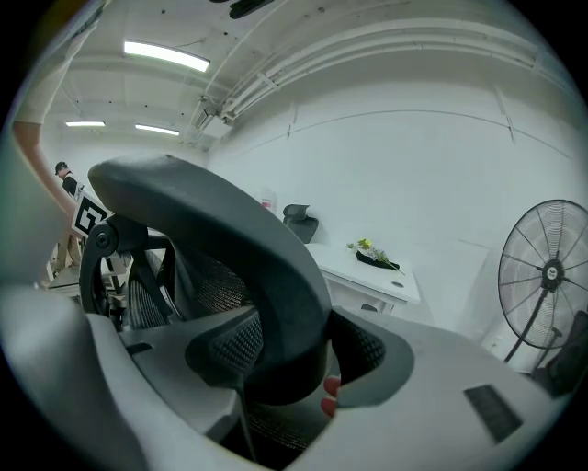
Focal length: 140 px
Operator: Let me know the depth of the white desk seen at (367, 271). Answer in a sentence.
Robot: The white desk seen at (367, 271) sits 0.891 metres from the camera.
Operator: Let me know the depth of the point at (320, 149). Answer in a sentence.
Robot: The point at (320, 149) sits 1.600 metres from the camera.
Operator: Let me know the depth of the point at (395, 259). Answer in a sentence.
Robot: The point at (395, 259) sits 1.098 metres from the camera.
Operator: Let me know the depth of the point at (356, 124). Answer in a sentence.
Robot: The point at (356, 124) sits 1.270 metres from the camera.
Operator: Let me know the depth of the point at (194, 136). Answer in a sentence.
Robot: The point at (194, 136) sits 3.798 metres from the camera.
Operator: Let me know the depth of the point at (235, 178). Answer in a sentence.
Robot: The point at (235, 178) sits 3.079 metres from the camera.
